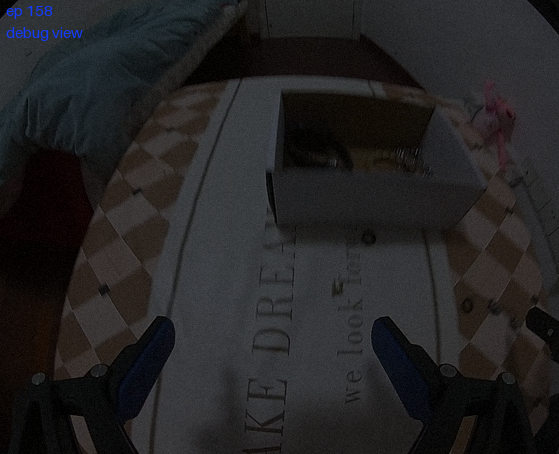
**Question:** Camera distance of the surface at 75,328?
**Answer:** 17.2 cm

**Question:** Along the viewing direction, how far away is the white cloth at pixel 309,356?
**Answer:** 16.1 cm

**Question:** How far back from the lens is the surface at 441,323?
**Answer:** 16.4 cm

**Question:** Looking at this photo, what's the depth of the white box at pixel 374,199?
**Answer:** 17.9 cm

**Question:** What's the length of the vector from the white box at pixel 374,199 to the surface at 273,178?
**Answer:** 7.7 cm

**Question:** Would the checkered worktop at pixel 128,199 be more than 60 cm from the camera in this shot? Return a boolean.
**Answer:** False

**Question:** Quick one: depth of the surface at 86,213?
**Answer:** 38.3 cm

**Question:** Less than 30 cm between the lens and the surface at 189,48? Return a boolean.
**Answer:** False

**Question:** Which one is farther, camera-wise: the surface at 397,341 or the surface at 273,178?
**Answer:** The surface at 273,178

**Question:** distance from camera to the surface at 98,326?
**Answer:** 17.4 cm

